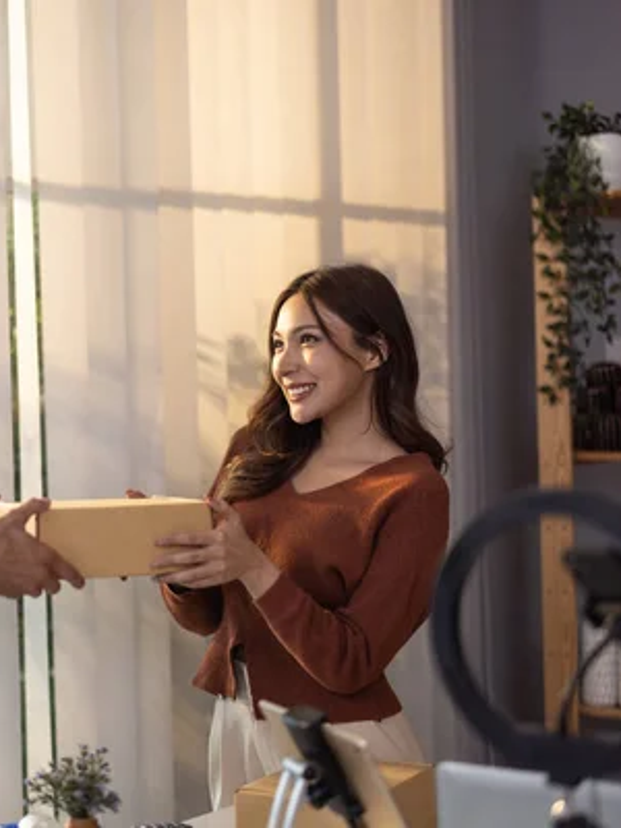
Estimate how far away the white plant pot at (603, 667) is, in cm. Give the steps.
Edge pixels: (599, 628), (599, 707)
Real size ~ 21.3 cm
Size in pixels = 707 - 628 = 79 px
Focal length ~ 1490 px
Distance from the camera = focal length * real size / size in pixels = 1490 * 21.3 / 79 = 401.7 cm
